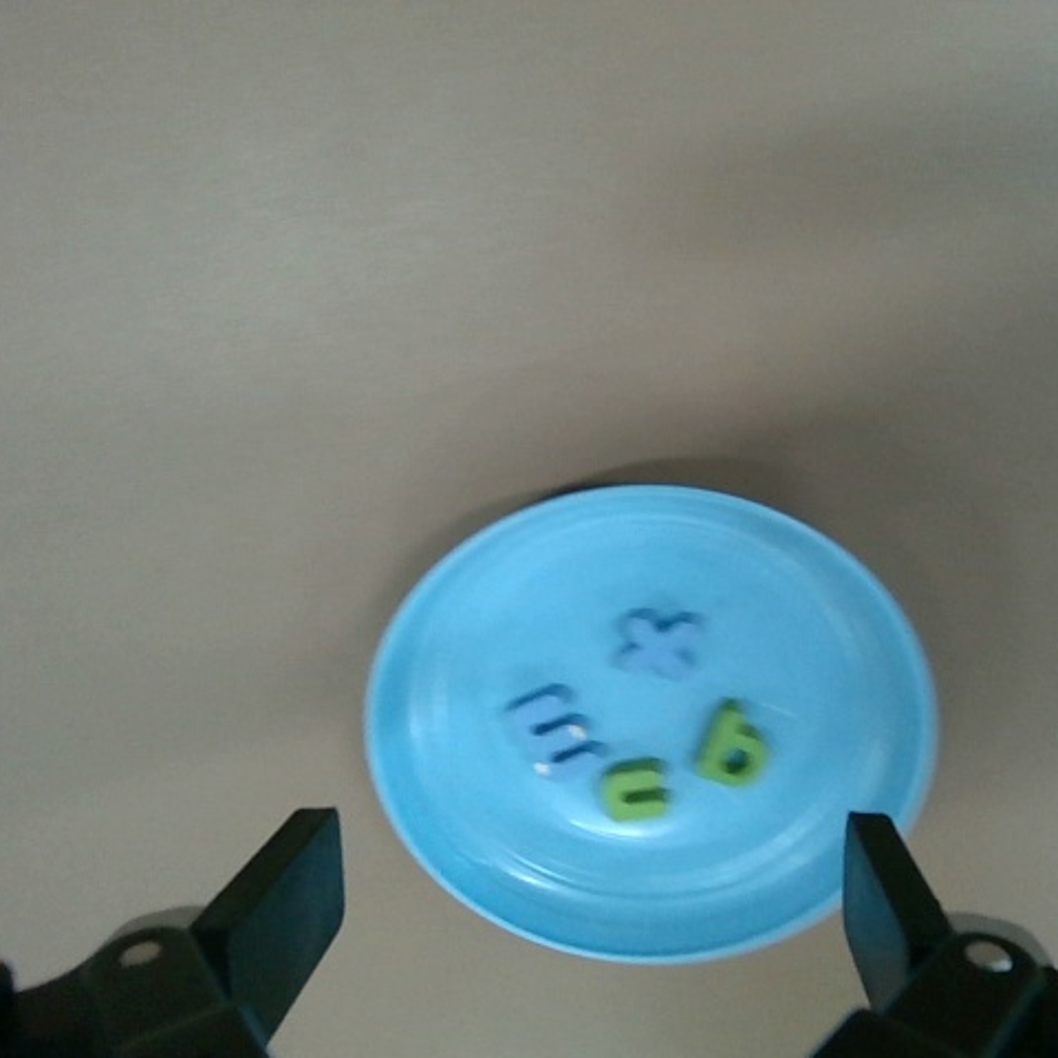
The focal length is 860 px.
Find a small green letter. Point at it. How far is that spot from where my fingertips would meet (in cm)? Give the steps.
Where the fingertips would meet: at (592, 861), depth ≈ 16.4 cm
Small green letter: at (735, 750), depth ≈ 32.8 cm
Forward = object depth − fingertip depth = 32.8 − 16.4 = 16.4 cm
Right of the fingertips ≈ 4.4 cm
Down from the fingertips ≈ 1.9 cm
Straight-line distance = √(forward² + right² + down²) = √(16.4² + 4.4² + 1.9²) = 17.1 cm
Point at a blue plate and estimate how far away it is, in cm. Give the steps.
Position in the image: (642, 695)
Edge pixels: (366, 724), (935, 724)
Span in pixels = 935 − 366 = 569 px
Actual span ≈ 19.9 cm
Depth = focal length × actual span / span in pixels = 860 × 19.9 / 569 = 30.1 cm
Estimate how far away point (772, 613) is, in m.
0.307
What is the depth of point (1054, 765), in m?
0.336
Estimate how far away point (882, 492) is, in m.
0.297
